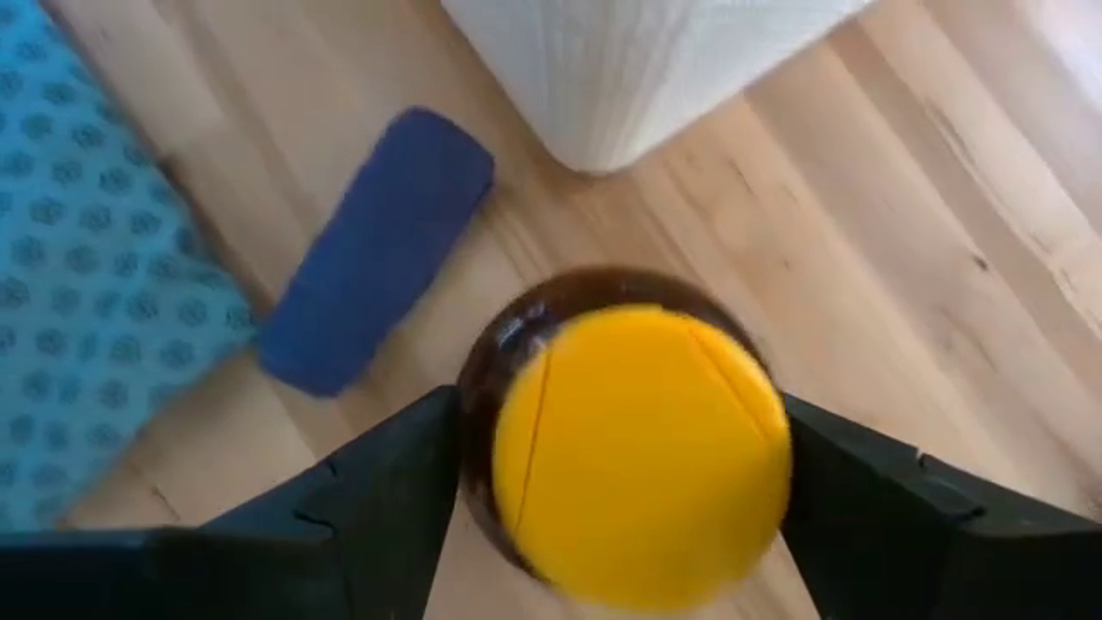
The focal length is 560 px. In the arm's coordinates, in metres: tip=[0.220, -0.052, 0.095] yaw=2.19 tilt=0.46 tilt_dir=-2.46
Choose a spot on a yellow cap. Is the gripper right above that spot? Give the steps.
Yellow cap: at (637, 433)
Going straight down, the gripper lands at: (616, 406)
Gap right in the image ≈ 0.003 m
Gap up in the image ≈ -0.003 m
Image right, in the arm's axes = (cos(yaw), sin(yaw)) = (cos(2.19), sin(2.19)) = (-0.580, 0.814)
Image up, in the arm's axes = (-sin(yaw), cos(yaw)) = (-0.814, -0.580)
Move = gap right · image right + gap up · image up = 0.003 · (-0.580, 0.814) + (-0.003) · (-0.814, -0.580) = (0.001, 0.004) m
Target = tip + move = (0.220, -0.052) + (0.001, 0.004) = (0.221, -0.048) m
Distance to move = √(0.001² + 0.004²) = 0.004 m
Lined up (within 0.02 m)? 0.004 < 0.02, so yes
